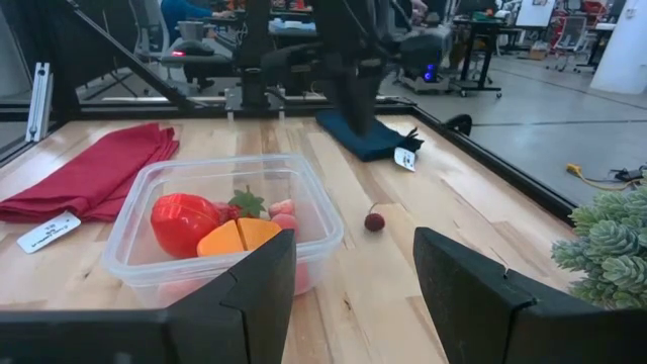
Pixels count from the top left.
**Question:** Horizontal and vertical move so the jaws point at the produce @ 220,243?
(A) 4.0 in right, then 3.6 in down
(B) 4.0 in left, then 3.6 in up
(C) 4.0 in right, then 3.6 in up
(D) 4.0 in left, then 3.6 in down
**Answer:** (D) 4.0 in left, then 3.6 in down

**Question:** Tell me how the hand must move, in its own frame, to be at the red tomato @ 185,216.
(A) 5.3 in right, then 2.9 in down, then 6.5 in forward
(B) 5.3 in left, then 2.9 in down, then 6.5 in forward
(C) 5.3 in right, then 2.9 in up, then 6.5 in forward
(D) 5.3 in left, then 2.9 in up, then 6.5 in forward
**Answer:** (B) 5.3 in left, then 2.9 in down, then 6.5 in forward

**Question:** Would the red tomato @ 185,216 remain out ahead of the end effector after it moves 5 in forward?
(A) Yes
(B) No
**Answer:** (A) Yes

